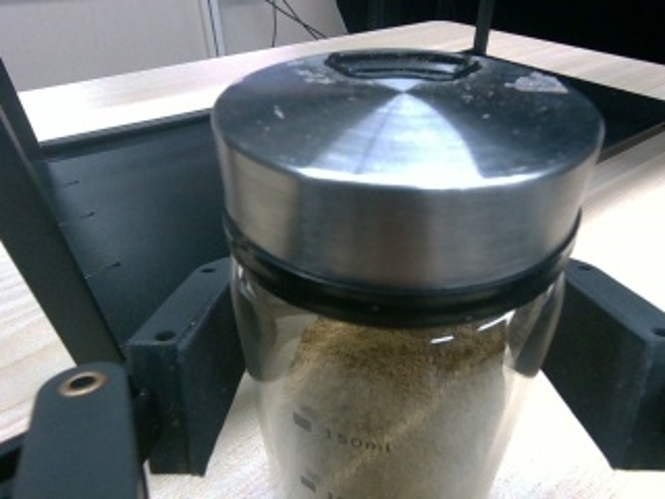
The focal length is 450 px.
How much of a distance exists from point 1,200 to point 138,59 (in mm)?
1484

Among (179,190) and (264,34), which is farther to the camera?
(264,34)

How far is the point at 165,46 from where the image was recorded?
4.638 ft

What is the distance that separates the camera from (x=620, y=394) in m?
0.071

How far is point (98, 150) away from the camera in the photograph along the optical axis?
10.40 inches

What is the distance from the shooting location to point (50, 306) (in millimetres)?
130

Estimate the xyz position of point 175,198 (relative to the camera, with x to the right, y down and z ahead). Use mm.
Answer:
(-75, -25, 221)

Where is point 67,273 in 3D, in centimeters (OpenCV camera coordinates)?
(-7.2, 0.6, 12.6)

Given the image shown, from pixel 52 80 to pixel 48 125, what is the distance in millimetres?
1217

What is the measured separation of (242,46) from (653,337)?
1.703 m

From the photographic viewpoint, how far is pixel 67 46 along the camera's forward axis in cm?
127.7

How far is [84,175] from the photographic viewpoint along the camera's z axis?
0.241 metres

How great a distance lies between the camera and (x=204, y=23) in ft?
4.742

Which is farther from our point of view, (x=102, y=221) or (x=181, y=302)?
(x=102, y=221)

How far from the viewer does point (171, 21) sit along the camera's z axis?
4.545 feet

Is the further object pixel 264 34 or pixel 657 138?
pixel 264 34
